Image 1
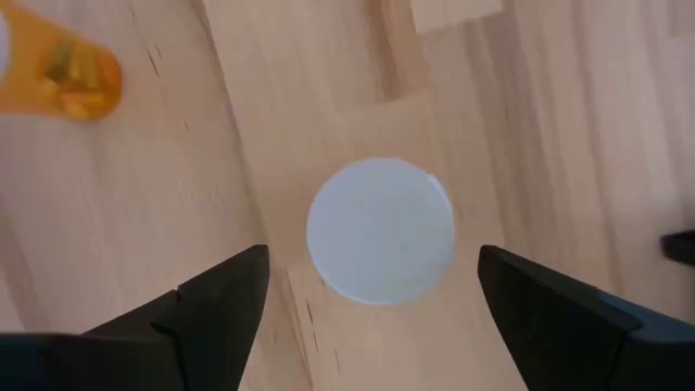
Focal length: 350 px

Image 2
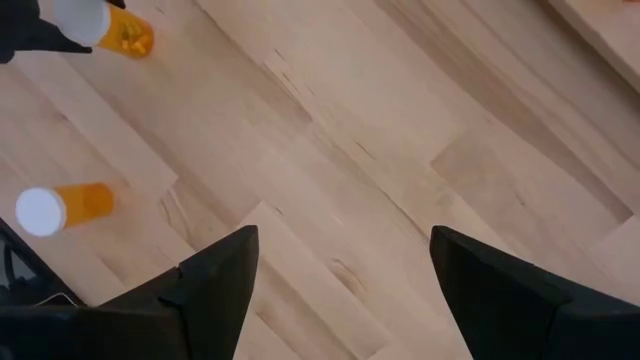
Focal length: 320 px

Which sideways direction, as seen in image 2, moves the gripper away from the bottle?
Right

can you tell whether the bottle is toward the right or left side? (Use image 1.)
Left

